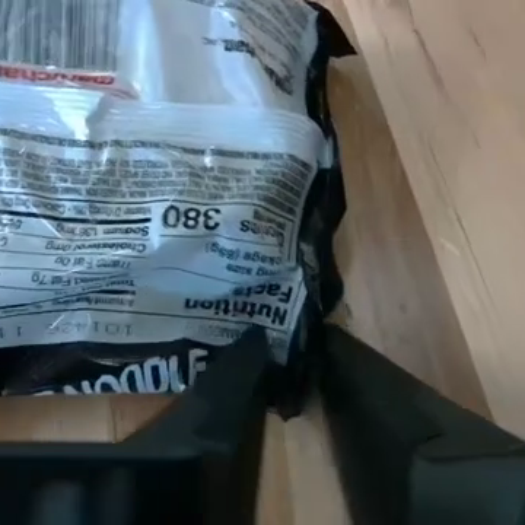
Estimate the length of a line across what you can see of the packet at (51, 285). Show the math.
Real span ≈ 6.3 cm
Endpoints: (39, 393), (73, 89)
Span in the image = √((73 - 39)² + (393 - 89)²) = 306 px
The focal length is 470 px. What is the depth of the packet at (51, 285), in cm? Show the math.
Depth = focal length × real span / span in the image = 470 × 6.3 / 306 = 9.7 cm
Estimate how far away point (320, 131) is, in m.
0.106
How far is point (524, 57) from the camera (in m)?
0.125
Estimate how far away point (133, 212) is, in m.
0.093
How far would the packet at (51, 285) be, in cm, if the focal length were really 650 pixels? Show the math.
Depth = focal length × real span / span in the image = 650 × 6.3 / 306 = 13.4 cm
